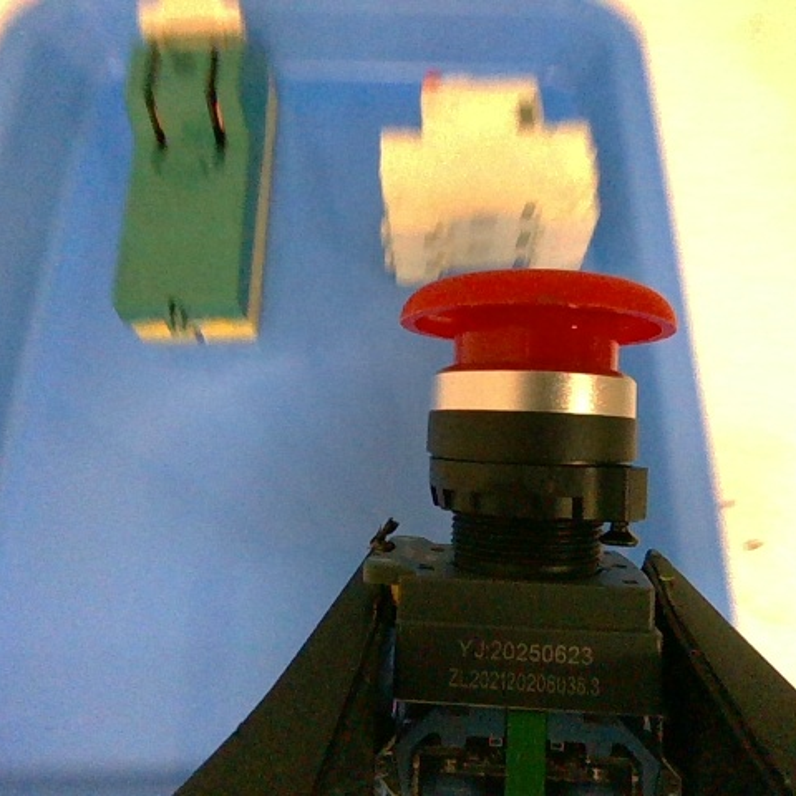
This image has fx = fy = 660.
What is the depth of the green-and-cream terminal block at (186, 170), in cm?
24.2
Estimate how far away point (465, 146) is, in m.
0.237
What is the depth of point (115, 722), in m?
0.202
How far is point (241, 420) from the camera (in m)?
0.237
